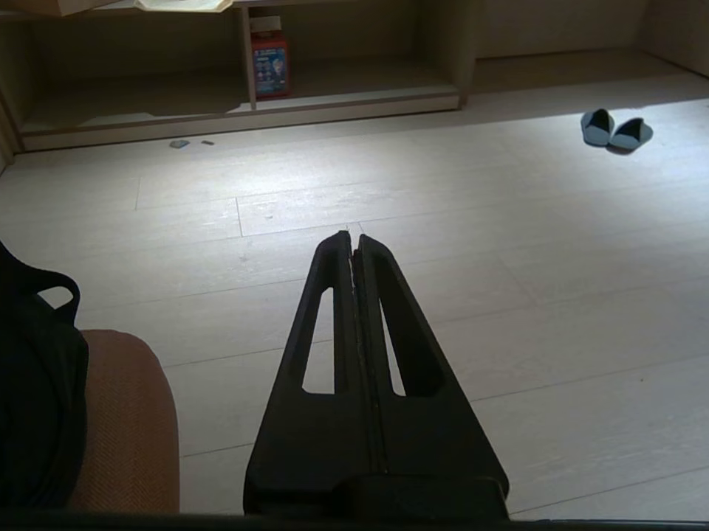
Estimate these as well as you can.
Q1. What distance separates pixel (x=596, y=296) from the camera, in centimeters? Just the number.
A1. 112.4

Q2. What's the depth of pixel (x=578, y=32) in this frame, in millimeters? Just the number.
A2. 2444

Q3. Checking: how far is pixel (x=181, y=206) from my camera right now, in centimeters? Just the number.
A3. 133.0

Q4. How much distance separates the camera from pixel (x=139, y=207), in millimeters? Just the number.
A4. 1323

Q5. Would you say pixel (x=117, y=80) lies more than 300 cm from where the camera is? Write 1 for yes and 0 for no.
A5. 0

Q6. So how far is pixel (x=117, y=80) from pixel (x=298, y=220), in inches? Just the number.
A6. 46.1

